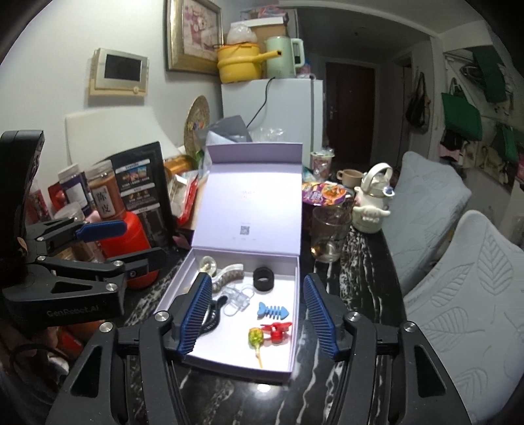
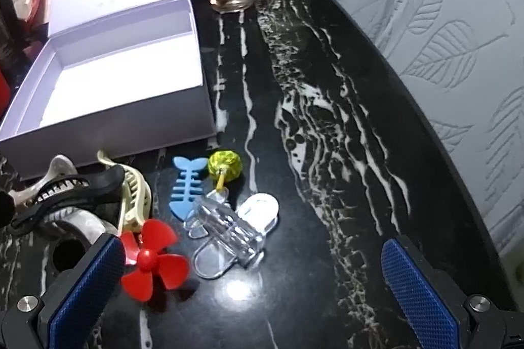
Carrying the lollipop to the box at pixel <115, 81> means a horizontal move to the left in the frame.
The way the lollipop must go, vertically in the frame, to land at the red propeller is down.
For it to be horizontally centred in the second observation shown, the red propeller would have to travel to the right.
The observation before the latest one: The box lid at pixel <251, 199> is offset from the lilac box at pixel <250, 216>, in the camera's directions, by 4 millimeters to the right, 35 millimeters up and 14 millimeters forward.
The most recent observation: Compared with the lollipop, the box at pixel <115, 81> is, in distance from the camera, farther.
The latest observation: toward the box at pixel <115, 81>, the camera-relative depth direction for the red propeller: farther
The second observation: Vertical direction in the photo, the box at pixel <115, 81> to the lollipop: down.
